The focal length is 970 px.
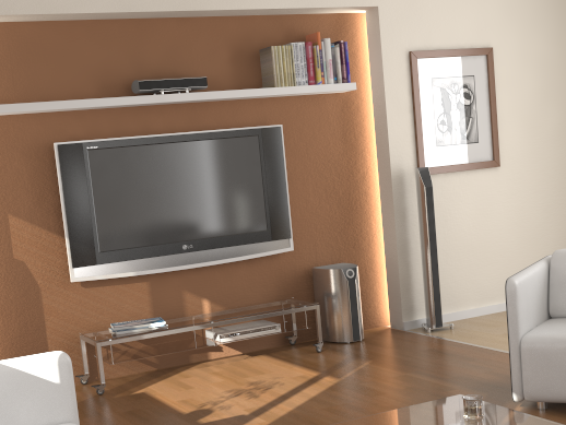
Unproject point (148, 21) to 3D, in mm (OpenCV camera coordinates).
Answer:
(-880, -1241, 6420)

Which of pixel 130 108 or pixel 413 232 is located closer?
pixel 130 108

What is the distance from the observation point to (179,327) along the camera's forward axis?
6067mm

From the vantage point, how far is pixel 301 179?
22.8 feet

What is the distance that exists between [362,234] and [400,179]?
0.50m

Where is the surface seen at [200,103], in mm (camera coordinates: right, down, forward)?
(-556, -731, 6588)

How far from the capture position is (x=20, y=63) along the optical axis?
6.05 metres

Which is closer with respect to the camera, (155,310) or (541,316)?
(541,316)

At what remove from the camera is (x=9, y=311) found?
602 centimetres

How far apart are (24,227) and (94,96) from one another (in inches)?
37.4

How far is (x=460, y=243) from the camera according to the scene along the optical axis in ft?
23.8

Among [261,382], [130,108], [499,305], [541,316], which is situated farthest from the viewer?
[499,305]

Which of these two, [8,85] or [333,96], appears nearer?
[8,85]

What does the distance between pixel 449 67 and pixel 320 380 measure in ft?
8.92

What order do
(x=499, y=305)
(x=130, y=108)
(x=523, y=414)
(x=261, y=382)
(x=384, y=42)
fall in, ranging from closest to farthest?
(x=523, y=414) → (x=261, y=382) → (x=130, y=108) → (x=384, y=42) → (x=499, y=305)

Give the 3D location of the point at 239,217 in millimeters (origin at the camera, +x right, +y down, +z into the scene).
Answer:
(-295, 39, 6626)

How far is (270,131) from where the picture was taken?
6.72 m

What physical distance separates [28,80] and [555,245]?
420 cm

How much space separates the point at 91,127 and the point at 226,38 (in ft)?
3.72

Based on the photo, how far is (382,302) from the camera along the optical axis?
23.8ft

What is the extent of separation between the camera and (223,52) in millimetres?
6660

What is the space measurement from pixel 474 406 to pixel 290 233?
3.32 m

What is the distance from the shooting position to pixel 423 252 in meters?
6.93
